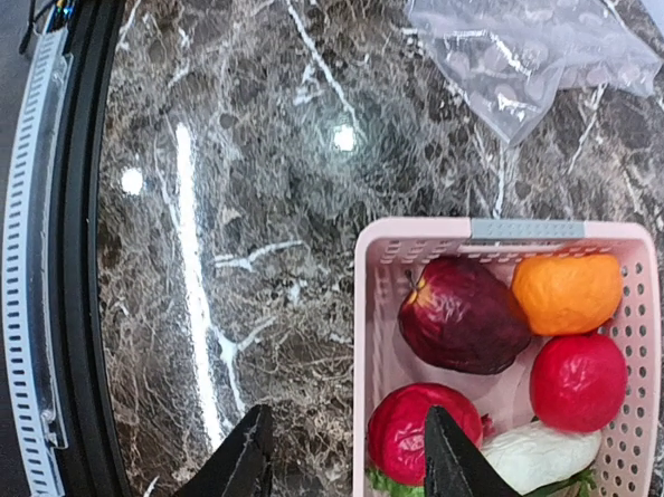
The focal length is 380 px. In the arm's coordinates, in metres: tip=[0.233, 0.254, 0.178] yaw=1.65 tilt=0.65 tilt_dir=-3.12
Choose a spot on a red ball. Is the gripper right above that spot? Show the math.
Red ball: pixel (579, 376)
Going straight down, the gripper lands at: (340, 351)
Gap right in the image ~ 0.152 m
Gap up in the image ~ -0.021 m
Image right, in the arm's axes = (cos(yaw), sin(yaw)) = (cos(1.65), sin(1.65)) = (-0.079, 0.997)
Image up, in the arm's axes = (-sin(yaw), cos(yaw)) = (-0.997, -0.079)
Move = gap right * image right + gap up * image up = 0.152 * (-0.079, 0.997) + (-0.021) * (-0.997, -0.079) = (0.009, 0.153) m
Target = tip + move = (0.233, 0.254) + (0.009, 0.153) = (0.242, 0.407) m
Distance to move = sqrt(0.009**2 + 0.153**2) = 0.153 m
Lined up (within 0.02 m)? 0.153 >= 0.02, so no
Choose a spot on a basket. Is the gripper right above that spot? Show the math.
Basket: pixel (394, 246)
Going straight down, the gripper lands at: (340, 351)
Gap right in the image ~ 0.031 m
Gap up in the image ~ 0.068 m
Image right, in the arm's axes = (cos(yaw), sin(yaw)) = (cos(1.65), sin(1.65)) = (-0.079, 0.997)
Image up, in the arm's axes = (-sin(yaw), cos(yaw)) = (-0.997, -0.079)
Move = gap right * image right + gap up * image up = 0.031 * (-0.079, 0.997) + 0.068 * (-0.997, -0.079) = (-0.070, 0.026) m
Target = tip + move = (0.233, 0.254) + (-0.070, 0.026) = (0.163, 0.280) m
Distance to move = sqrt((-0.070)**2 + 0.026**2) = 0.075 m
Lined up (within 0.02 m)? 0.075 >= 0.02, so no
